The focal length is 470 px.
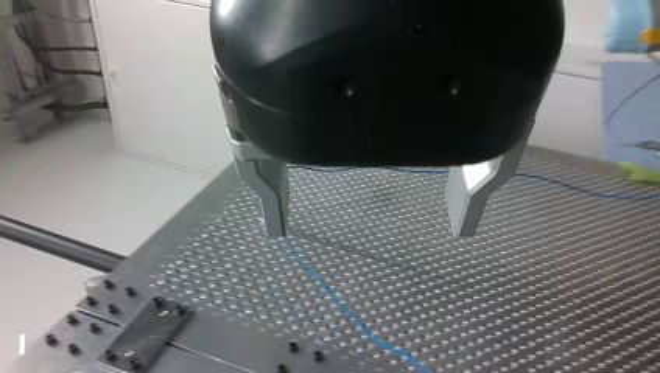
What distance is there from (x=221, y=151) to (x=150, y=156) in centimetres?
36.5

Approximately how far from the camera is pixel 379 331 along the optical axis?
22.05 inches

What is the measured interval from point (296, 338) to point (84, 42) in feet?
6.70

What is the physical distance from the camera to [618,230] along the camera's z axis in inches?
30.72

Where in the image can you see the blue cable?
(343, 308)

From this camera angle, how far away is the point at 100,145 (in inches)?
83.49

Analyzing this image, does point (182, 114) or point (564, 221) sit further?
point (182, 114)

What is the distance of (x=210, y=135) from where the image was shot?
1863 millimetres

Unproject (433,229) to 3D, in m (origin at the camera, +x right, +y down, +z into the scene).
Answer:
(0.152, 0.044, 0.734)

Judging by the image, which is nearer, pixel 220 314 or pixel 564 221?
pixel 220 314

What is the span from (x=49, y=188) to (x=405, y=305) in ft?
5.72

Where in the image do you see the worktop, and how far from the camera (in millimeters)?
(545, 296), 637 millimeters

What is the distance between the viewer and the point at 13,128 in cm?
209.3

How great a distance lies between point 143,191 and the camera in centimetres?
187.9

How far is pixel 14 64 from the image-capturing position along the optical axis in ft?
6.51

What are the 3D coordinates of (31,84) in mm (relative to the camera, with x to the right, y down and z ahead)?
(-1344, -517, 2098)

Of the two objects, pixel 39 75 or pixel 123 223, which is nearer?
pixel 123 223

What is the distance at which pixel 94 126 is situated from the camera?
2248mm

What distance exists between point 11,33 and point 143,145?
2.245 ft
